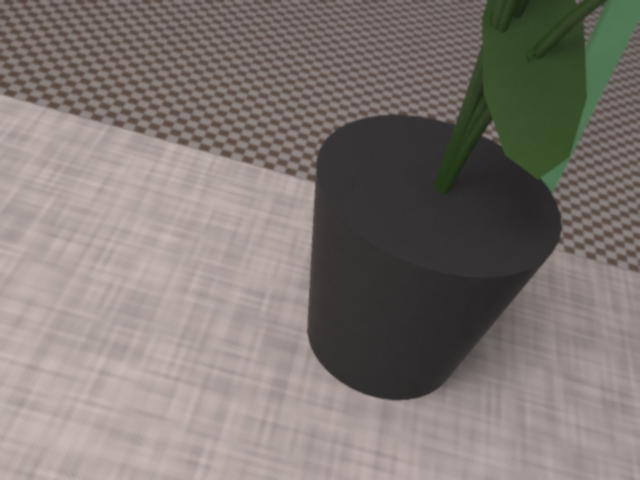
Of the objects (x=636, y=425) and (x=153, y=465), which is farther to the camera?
(x=636, y=425)

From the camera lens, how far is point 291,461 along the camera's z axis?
0.929 ft

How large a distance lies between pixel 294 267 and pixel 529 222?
0.351 feet

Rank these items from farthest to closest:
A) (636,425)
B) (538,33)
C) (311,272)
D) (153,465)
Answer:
(636,425) > (311,272) > (153,465) > (538,33)

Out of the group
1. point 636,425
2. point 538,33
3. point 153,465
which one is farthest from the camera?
point 636,425

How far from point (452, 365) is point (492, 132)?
194.2 cm

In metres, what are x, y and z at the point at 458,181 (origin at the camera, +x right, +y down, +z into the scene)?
(0.046, -0.019, 0.290)

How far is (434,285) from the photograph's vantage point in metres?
0.258

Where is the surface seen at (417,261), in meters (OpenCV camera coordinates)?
(0.029, 0.006, 0.255)

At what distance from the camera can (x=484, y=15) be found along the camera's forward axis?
0.242 meters

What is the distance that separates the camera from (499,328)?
351 millimetres

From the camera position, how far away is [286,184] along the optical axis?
1.286 feet

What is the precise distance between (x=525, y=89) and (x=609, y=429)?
0.486 feet

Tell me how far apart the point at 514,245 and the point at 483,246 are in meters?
0.011

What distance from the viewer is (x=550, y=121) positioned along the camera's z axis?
9.46 inches

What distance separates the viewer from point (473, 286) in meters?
0.259

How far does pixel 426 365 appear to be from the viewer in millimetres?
294

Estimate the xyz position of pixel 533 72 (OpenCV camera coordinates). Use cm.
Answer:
(5.9, -4.6, 24.2)

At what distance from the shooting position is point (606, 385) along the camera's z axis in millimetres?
340

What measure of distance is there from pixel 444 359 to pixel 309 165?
5.348 ft

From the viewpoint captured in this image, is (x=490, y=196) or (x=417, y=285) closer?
(x=417, y=285)

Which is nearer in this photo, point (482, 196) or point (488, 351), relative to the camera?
point (482, 196)

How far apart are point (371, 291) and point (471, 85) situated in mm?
69
